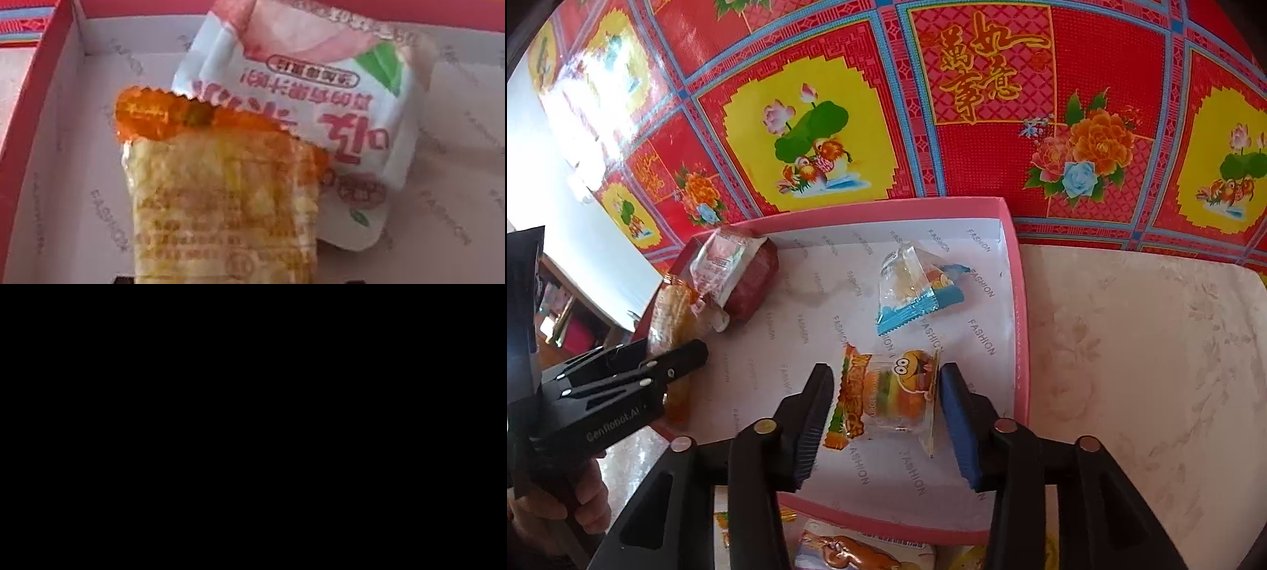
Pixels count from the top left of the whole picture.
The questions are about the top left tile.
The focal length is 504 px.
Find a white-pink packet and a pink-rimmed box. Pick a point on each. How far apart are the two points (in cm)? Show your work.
White-pink packet: pixel (315, 111), depth ~ 13.7 cm
Pink-rimmed box: pixel (10, 177), depth ~ 12.7 cm
Offset across the image ~ 8.5 cm
Depth offset = 13.7 - 12.7 = 1.0 cm
Distance = sqrt(offset across the image**2 + depth offset**2) = sqrt(8.5**2 + 1.0**2) = 8.6 cm
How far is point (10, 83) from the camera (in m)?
0.180
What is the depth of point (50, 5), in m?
0.182
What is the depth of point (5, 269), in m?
0.118
